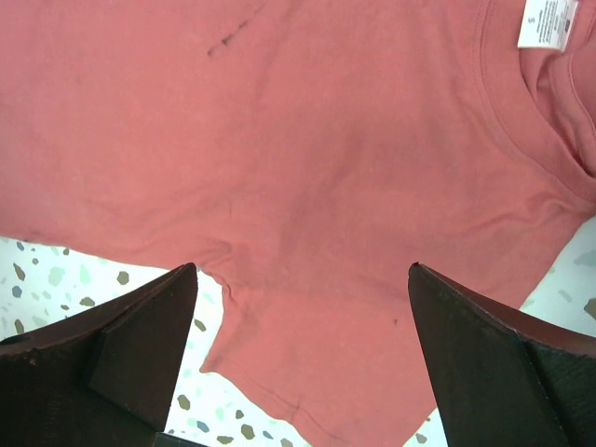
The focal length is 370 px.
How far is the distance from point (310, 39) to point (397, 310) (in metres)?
0.202

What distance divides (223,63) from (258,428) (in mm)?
324

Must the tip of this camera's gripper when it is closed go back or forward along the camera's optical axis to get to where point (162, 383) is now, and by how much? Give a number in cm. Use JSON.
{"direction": "back", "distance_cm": 3.6}

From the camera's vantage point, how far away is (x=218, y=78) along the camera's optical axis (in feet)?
0.853

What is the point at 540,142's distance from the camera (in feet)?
0.730

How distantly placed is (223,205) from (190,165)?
0.040m

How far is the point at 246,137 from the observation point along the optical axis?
0.879ft

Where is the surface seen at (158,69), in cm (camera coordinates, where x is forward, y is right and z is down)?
(26.9, -10.9, -11.8)

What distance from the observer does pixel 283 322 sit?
0.308m

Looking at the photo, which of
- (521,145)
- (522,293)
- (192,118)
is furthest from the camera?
(192,118)

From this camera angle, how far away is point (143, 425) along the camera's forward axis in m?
0.100

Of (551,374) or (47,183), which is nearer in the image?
(551,374)

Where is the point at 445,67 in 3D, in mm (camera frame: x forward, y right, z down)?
(223, 86, -99)

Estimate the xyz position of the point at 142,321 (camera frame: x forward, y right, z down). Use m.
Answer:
(0.099, -0.044, 0.025)

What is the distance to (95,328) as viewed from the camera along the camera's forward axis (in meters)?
0.082

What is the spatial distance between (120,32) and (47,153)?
12.9cm

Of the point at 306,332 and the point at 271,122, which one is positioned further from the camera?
the point at 306,332

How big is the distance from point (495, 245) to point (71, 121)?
1.127ft

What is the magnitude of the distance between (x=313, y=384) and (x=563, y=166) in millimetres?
251

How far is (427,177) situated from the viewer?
24.5cm

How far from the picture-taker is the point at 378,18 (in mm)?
224

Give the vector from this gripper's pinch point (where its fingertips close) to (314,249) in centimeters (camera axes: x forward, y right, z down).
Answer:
(13.2, 0.8, -0.3)

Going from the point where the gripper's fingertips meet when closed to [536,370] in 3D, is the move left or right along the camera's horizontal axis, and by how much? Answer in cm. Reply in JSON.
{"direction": "right", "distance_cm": 4.4}

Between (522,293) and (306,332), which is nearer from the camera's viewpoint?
(522,293)

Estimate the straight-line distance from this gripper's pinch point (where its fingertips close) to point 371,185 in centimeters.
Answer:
12.6

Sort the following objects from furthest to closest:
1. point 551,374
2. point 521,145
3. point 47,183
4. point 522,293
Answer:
point 47,183 > point 522,293 > point 521,145 > point 551,374

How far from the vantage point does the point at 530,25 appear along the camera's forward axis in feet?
0.675
